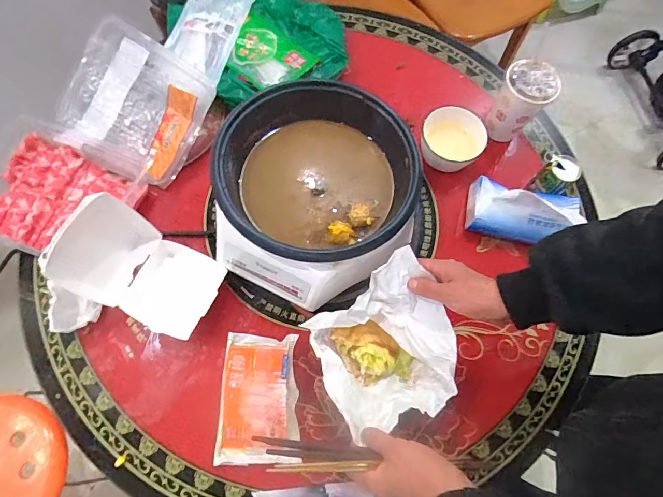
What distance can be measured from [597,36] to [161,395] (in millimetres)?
1844

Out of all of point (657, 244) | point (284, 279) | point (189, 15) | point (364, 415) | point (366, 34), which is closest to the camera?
point (657, 244)

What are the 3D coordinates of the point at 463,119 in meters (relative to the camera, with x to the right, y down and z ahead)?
(0.219, -0.214, 0.667)

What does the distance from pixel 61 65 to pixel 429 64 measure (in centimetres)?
108.2

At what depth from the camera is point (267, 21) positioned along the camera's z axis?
0.711m

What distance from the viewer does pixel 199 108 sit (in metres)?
0.630

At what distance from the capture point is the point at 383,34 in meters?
0.791

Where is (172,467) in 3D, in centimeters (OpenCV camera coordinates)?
(-21.1, 29.0, 53.3)

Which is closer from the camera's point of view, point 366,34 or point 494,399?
point 494,399

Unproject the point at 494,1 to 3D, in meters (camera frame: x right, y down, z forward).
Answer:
(0.458, -0.692, 1.129)

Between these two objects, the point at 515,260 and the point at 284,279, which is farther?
the point at 515,260

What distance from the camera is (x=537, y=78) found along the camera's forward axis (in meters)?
0.614

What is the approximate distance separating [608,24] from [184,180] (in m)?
1.672

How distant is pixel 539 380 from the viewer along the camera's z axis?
60.0 cm

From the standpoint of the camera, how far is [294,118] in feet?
2.045

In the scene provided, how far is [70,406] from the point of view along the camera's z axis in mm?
548

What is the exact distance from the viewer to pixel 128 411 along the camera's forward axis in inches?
21.73

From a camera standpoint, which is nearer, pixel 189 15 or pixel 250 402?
pixel 250 402

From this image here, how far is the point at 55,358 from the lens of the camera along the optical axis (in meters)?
0.566

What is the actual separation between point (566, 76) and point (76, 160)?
1625 mm

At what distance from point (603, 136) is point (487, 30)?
24.40 inches

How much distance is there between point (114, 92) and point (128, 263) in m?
0.289

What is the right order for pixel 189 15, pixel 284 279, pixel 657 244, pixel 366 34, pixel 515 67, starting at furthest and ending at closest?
pixel 366 34 > pixel 189 15 > pixel 515 67 > pixel 284 279 > pixel 657 244
